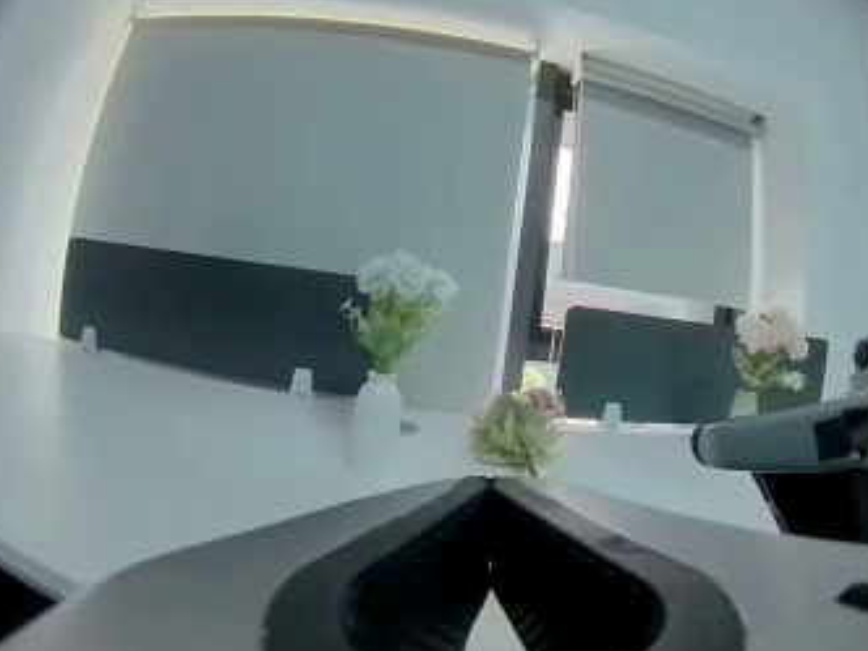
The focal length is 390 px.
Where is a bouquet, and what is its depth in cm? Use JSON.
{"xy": [406, 291], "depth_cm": 49.4}
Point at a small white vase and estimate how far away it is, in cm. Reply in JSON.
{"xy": [375, 417], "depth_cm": 46.7}
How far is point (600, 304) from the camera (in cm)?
110.8
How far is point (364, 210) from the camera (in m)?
0.93
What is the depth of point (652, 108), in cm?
111.2
